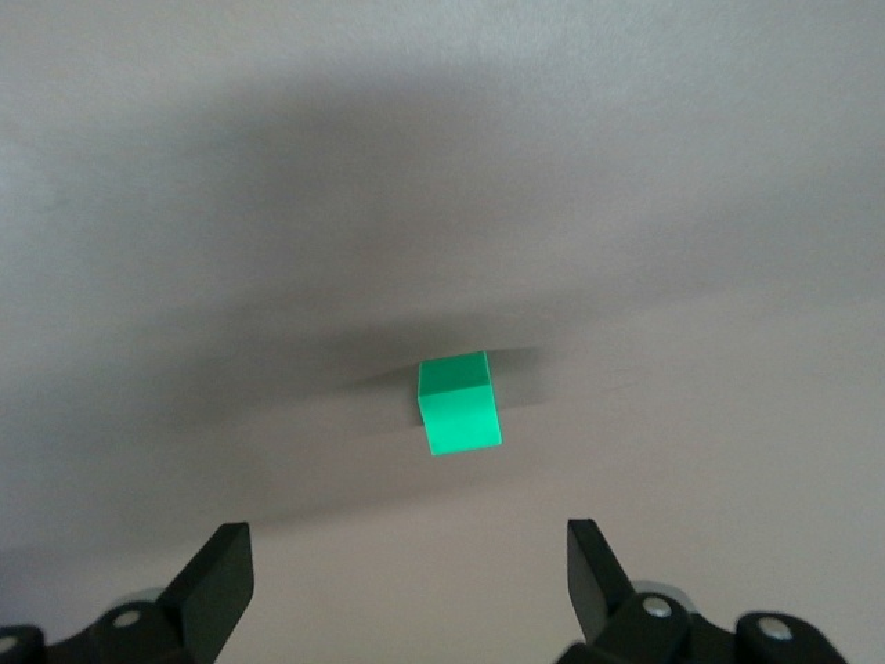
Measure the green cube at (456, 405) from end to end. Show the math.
True span ≈ 4.9 cm
Opposite edges: (448, 356), (465, 450)
Apparent span = sqrt((465 - 448)^2 + (450 - 356)^2) = 96 px
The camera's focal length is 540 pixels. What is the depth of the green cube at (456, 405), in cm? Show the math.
Distance = focal length * true span / apparent span = 540 * 4.9 / 96 = 27.6 cm
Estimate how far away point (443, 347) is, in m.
0.28
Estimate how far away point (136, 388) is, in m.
0.29
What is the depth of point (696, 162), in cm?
24.3
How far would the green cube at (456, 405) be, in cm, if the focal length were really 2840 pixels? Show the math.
Distance = focal length * true span / apparent span = 2840 * 4.9 / 96 = 145.0 cm
